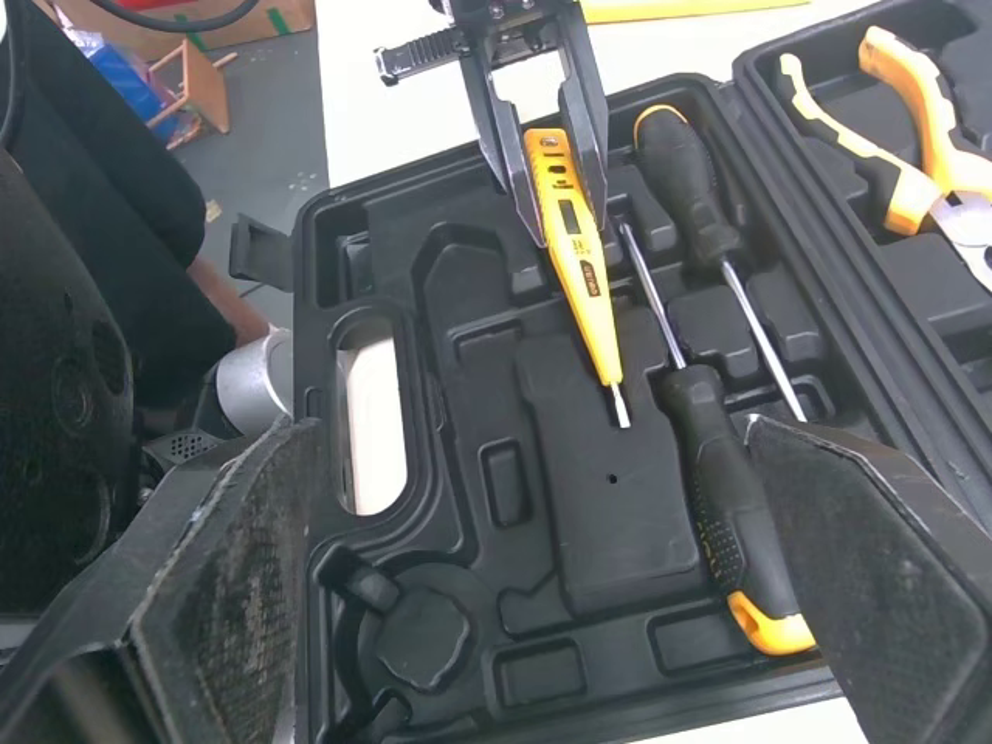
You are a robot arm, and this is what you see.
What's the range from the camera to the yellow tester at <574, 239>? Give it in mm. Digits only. 217
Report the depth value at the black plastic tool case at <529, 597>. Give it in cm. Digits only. 18.4
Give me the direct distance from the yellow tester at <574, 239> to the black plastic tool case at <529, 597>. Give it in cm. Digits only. 12.1
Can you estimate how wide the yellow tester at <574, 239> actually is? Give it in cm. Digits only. 1.6
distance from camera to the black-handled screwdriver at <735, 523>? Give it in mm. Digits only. 171
